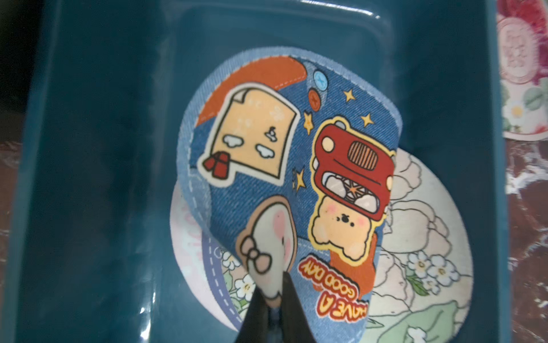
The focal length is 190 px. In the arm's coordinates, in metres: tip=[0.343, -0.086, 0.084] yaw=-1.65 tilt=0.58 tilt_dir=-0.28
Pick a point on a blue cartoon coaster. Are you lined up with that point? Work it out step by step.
Blue cartoon coaster: pixel (290, 135)
Going straight down, the gripper lands at: (273, 279)
Error right in the picture ≈ 0.009 m
Error up in the picture ≈ 0.069 m
Picture right, in the arm's axes = (cos(yaw), sin(yaw)) = (cos(-1.65), sin(-1.65)) = (-0.079, -0.997)
Picture up, in the arm's axes = (-sin(yaw), cos(yaw)) = (0.997, -0.079)
Move = error right × picture right + error up × picture up = 0.009 × (-0.079, -0.997) + 0.069 × (0.997, -0.079) = (0.068, -0.014) m
Target = tip + move = (0.343, -0.086) + (0.068, -0.014) = (0.411, -0.100) m
Distance to move = √(0.068² + (-0.014)²) = 0.069 m
Lined up (within 0.02 m)? 0.069 ≥ 0.02, so no
